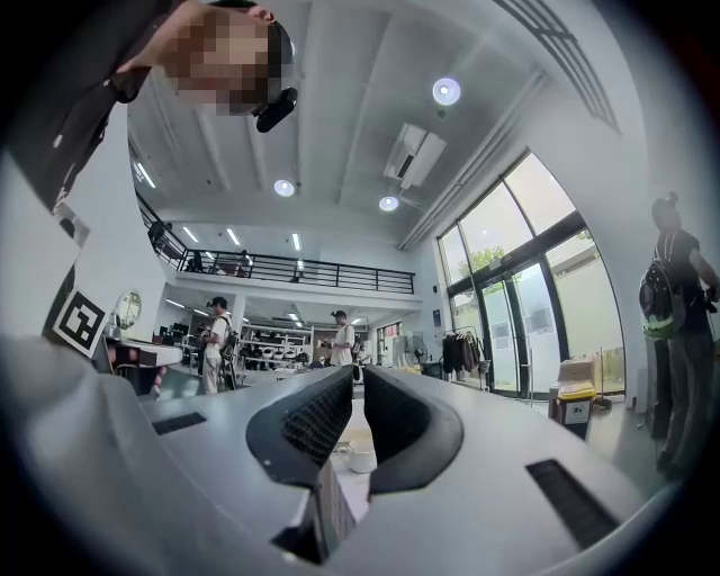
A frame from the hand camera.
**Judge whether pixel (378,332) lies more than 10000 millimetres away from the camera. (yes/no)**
No

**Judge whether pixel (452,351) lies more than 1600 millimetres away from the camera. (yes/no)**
Yes

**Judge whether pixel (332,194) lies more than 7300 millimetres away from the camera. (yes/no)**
No

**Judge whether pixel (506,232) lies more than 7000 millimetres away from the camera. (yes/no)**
No

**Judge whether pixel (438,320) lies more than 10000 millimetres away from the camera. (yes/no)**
No

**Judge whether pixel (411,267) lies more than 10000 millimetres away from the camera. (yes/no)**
No

